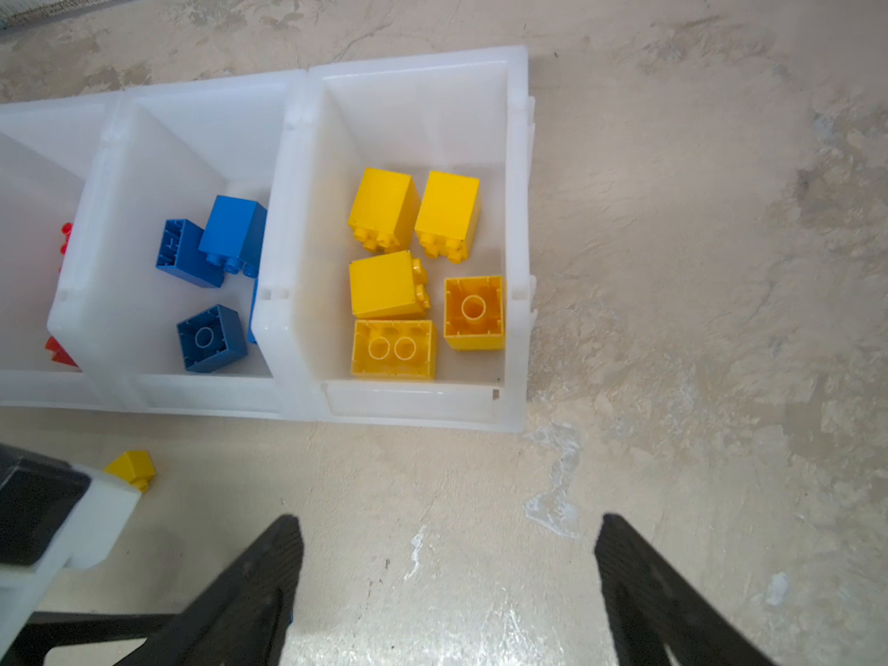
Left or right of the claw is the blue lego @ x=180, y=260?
left

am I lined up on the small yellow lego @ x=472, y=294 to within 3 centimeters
yes

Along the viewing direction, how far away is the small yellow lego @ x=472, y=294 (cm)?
about 20.4 centimeters

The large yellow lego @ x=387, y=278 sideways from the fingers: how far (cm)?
3.4 centimeters left

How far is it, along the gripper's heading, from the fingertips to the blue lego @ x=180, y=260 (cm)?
about 17.1 centimeters

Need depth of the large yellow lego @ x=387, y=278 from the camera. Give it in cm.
about 22.3 centimeters

